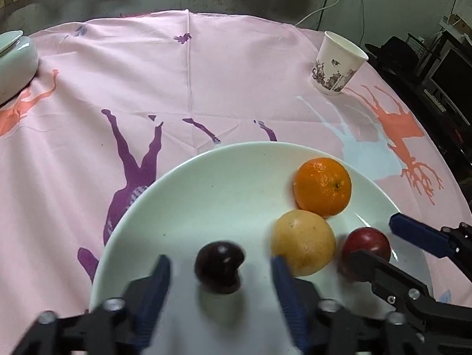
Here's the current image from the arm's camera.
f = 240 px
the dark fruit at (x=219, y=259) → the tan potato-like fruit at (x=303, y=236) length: 5 cm
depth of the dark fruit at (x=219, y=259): 13 cm
